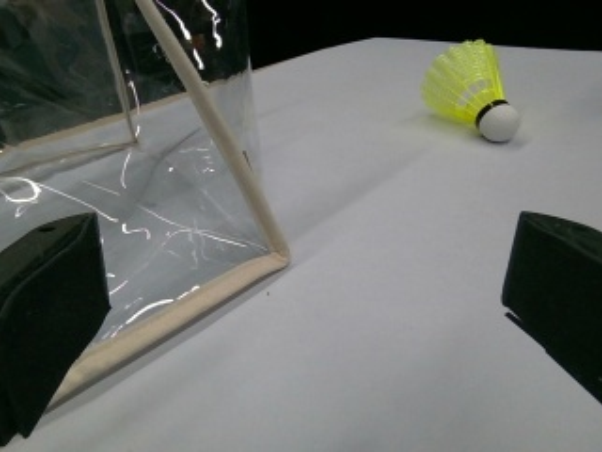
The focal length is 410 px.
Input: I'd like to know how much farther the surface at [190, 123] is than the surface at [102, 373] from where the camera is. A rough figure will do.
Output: 23 cm, approximately.
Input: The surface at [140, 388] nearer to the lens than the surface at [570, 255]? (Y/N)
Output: N
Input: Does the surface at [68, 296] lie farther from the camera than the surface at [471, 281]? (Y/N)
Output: N
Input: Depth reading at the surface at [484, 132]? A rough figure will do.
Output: 31 cm.
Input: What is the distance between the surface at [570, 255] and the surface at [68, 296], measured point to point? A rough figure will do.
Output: It comes to 9 cm.
